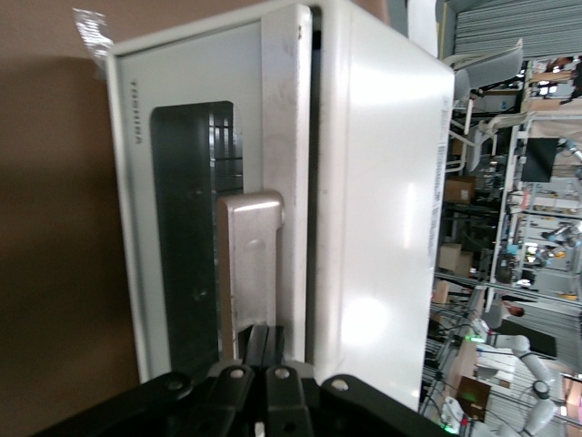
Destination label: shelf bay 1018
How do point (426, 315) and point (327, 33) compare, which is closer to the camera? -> It's point (327, 33).
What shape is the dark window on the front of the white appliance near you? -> Rectangular with rounded corners
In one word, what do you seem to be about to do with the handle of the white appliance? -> Pulling
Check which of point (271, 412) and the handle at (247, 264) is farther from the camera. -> Probably the handle at (247, 264).
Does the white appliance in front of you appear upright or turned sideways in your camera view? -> Turned sideways
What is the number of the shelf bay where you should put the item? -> The item should go in shelf bay 1018.
